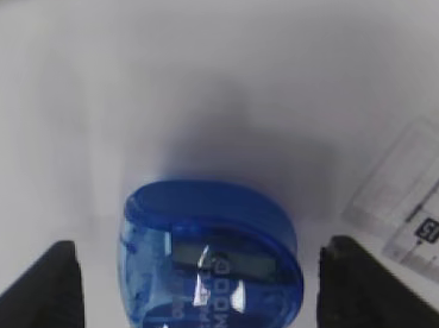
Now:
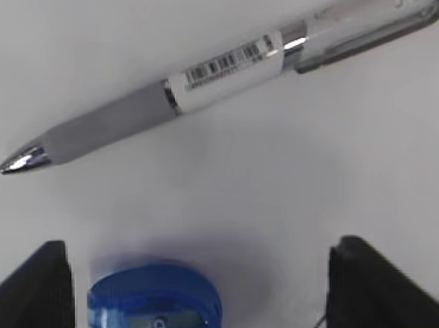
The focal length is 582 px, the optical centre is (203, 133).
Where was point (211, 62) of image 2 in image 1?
out of view
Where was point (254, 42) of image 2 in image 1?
out of view
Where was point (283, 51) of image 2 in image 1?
out of view
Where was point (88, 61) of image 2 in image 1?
out of view
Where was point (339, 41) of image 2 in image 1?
out of view
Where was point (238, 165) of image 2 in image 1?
out of view
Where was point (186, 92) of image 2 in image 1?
out of view
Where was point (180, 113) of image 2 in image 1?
out of view
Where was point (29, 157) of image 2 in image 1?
out of view
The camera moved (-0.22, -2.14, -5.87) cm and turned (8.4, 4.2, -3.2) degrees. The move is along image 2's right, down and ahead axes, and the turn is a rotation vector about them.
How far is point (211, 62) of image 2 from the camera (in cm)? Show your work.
In image 1: out of view, so can't triangulate
Estimated depth ≈ 16.1 cm
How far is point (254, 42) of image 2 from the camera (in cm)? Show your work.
In image 1: out of view, so can't triangulate
Estimated depth ≈ 16.1 cm
